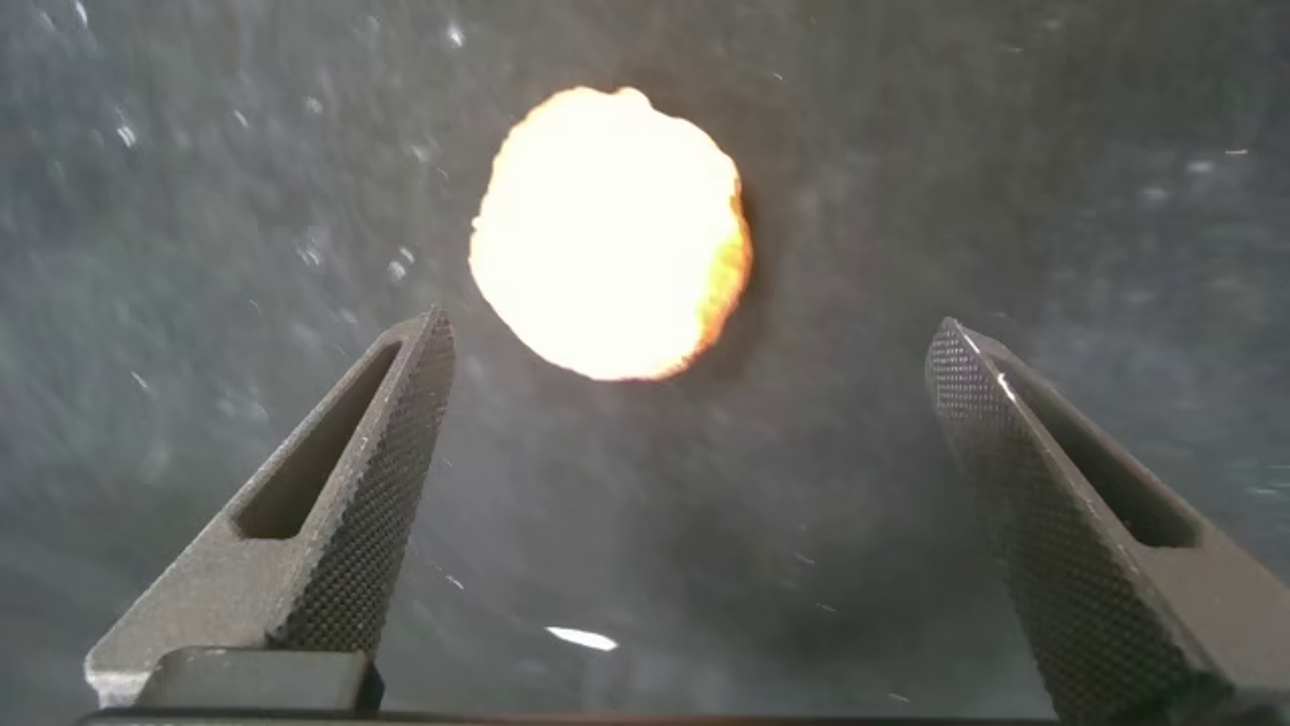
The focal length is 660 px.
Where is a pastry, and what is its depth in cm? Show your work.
Location: (613, 230)
Endpoints: (493, 166), (733, 310)
Size in the image = sqrt((733 - 493)^2 + (310 - 166)^2) = 280 px
Actual size ≈ 7.4 cm
Depth = focal length * actual size / size in the image = 660 * 7.4 / 280 = 17.4 cm
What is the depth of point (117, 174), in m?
0.22
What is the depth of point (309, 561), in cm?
7.6
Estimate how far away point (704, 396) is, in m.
0.21
